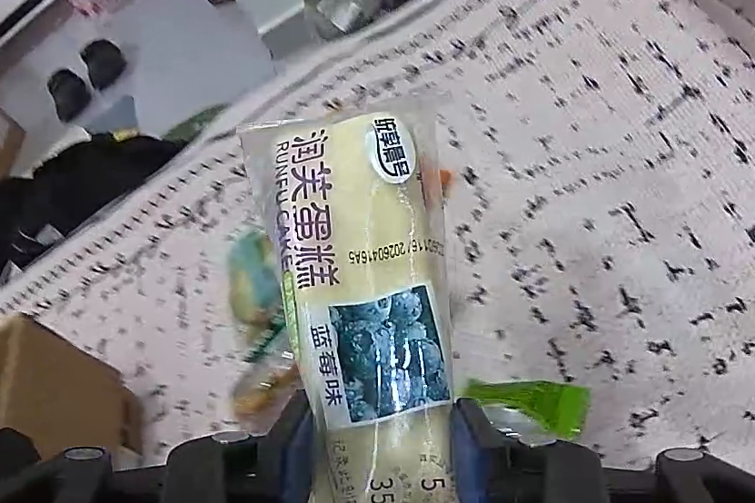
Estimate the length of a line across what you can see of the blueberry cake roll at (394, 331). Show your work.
Physical size ≈ 3.1 cm
Opposite edges: (293, 347), (449, 323)
Size in pixels = √((449 - 293)² + (347 - 323)²) = 158 px
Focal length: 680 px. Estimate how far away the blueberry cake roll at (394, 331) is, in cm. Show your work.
Distance from the camera = focal length · physical size / size in pixels = 680 · 3.1 / 158 = 13.3 cm
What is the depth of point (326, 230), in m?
0.13
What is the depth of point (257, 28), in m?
1.37
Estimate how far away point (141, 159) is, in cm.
114.9
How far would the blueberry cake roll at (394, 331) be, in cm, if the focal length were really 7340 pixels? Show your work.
Distance from the camera = focal length · physical size / size in pixels = 7340 · 3.1 / 158 = 144.0 cm
